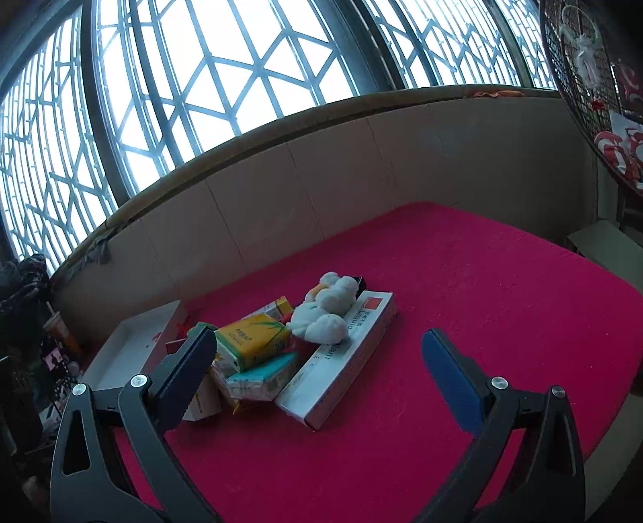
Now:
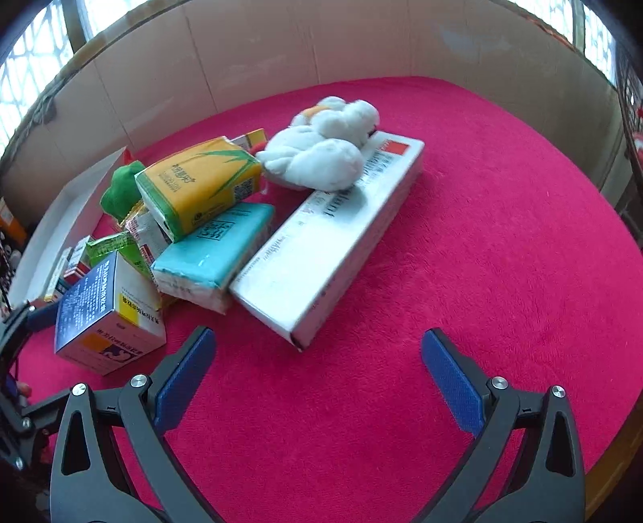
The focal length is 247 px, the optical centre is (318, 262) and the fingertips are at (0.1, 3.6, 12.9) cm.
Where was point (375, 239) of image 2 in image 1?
[360, 363]
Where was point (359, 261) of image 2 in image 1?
[350, 378]
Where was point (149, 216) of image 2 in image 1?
[225, 362]
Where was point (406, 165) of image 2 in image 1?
[378, 315]
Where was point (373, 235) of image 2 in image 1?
[358, 362]
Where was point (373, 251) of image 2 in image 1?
[362, 372]
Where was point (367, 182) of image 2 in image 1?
[352, 333]
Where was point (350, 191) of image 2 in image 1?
[340, 343]
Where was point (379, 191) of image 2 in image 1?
[359, 337]
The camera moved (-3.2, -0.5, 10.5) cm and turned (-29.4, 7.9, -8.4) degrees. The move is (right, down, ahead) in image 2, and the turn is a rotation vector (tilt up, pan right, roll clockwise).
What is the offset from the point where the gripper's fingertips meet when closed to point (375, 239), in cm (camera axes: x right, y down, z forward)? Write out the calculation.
Same point in image 1: (360, 363)
Lens distortion: small
Corrected for the turn = (360, 363) rotated by (29.4, -7.9, 8.4) degrees = (318, 233)
Disparity in x = 318 - 375 = -57 px
Pixels from centre = 318 - 318 = 0 px
Depth = (focal length * move right - pixels from centre * move ahead) / disparity = (247 * (-3.2) - 0 * 10.5) / (-57) = (-790.4 - 0) / (-57) = -790.4 / (-57) = 13.9 cm
Right of the camera = (x - centre x) * depth / focal length = (375 - 318) * 13.9 / 247 = 3.2 cm
Down from the camera = (y - centre y) * depth / focal length = (239 - 262) * 13.9 / 247 = -1.3 cm
From the fingertips = (right, down, depth) - fingertips = (3.2, -1.3, 13.9) - (0.1, 3.6, 12.9) = (3.1, -4.9, 1.0) cm
Would closing now pinch that exact spot? no
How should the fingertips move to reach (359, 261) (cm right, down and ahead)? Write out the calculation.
Same point in image 1: (350, 378)
Lens distortion: small
Corrected for the turn = (350, 378) rotated by (29.4, -7.9, 8.4) degrees = (307, 244)
Disparity in x = 307 - 359 = -52 px
Pixels from centre = 307 - 318 = -11 px
Depth = (focal length * move right - pixels from centre * move ahead) / disparity = (247 * (-3.2) - (-11) * 10.5) / (-52) = (-790.4 - (-115.5)) / (-52) = -674.9 / (-52) = 13.0 cm
Right of the camera = (x - centre x) * depth / focal length = (359 - 318) * 13.0 / 247 = 2.2 cm
Down from the camera = (y - centre y) * depth / focal length = (261 - 262) * 13.0 / 247 = -0.1 cm
From the fingertips = (right, down, depth) - fingertips = (2.2, -0.1, 13.0) - (0.1, 3.6, 12.9) = (2.1, -3.7, 0.1) cm
Would closing now pinch that exact spot? no
